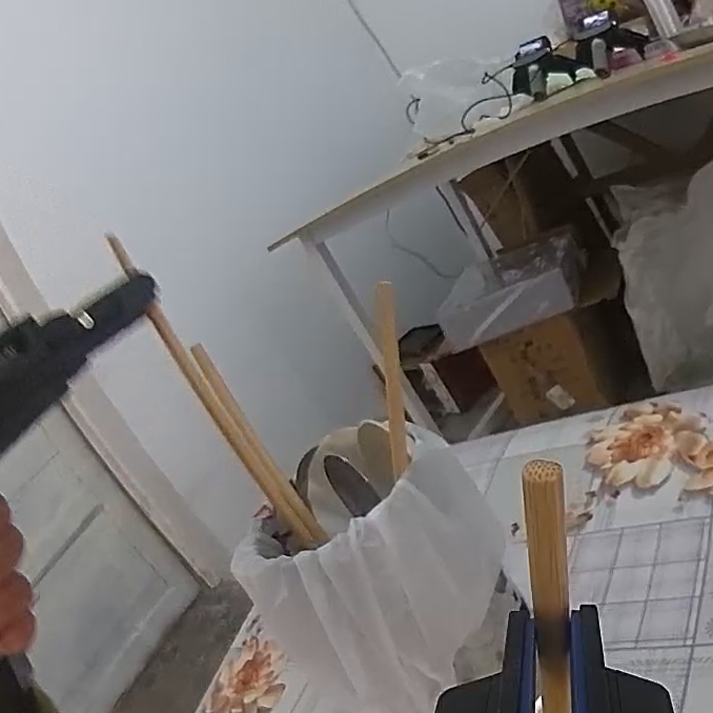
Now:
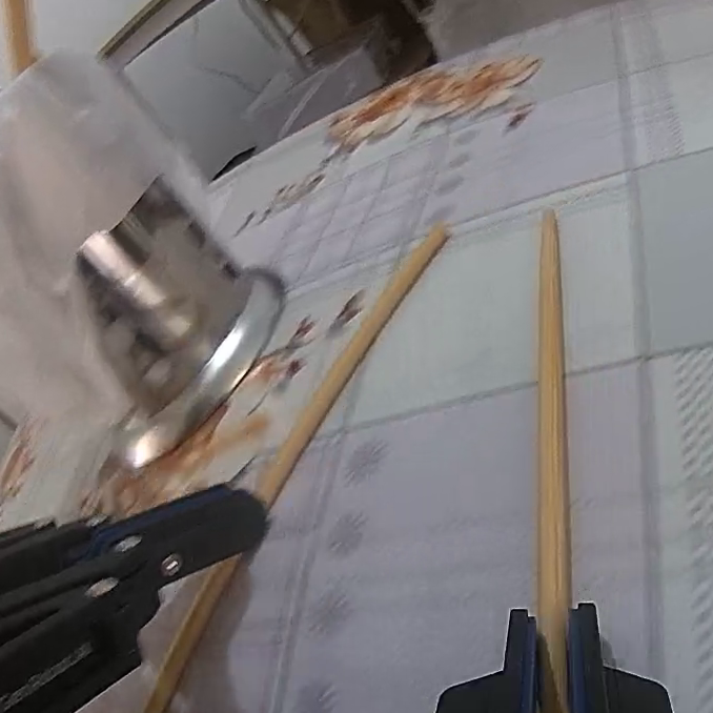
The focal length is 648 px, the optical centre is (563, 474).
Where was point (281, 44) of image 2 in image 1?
[471, 232]
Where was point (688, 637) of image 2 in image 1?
out of view
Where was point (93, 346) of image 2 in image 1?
hidden
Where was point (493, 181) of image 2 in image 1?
out of view
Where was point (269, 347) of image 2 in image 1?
hidden
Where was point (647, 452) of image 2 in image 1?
out of view
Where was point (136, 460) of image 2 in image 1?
out of view
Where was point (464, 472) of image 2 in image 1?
out of view
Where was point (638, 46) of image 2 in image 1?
out of view
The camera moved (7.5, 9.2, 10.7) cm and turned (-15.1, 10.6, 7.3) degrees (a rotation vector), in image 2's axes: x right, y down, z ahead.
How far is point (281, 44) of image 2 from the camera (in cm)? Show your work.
In image 1: (471, 232)
Lens distortion: too large to triangulate
Depth by eye ≈ 133.7 cm
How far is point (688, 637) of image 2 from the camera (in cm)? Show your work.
In image 1: out of view, so can't triangulate
Depth by eye ≈ 12.1 cm
